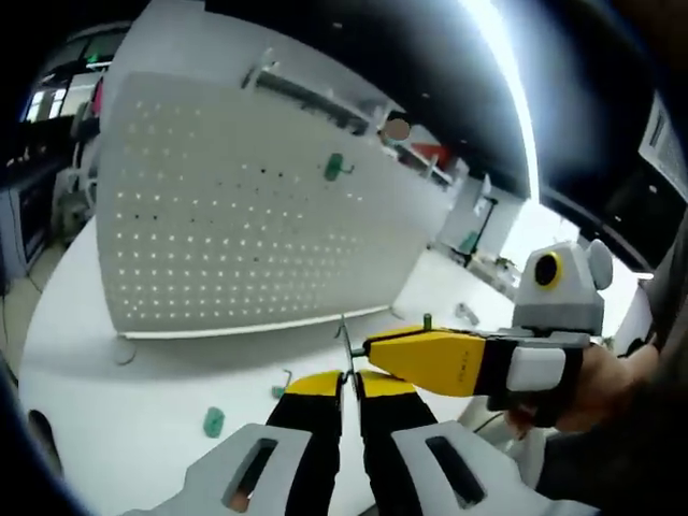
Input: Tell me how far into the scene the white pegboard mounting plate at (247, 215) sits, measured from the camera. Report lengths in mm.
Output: ~280 mm.
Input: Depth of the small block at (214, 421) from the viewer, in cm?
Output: ~19.9 cm.
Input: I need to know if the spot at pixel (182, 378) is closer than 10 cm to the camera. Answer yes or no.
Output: No.
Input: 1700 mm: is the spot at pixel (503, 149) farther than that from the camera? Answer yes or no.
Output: Yes.
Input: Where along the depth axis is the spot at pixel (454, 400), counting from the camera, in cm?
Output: ~39.8 cm.
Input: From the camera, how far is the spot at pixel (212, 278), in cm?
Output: ~29.1 cm.
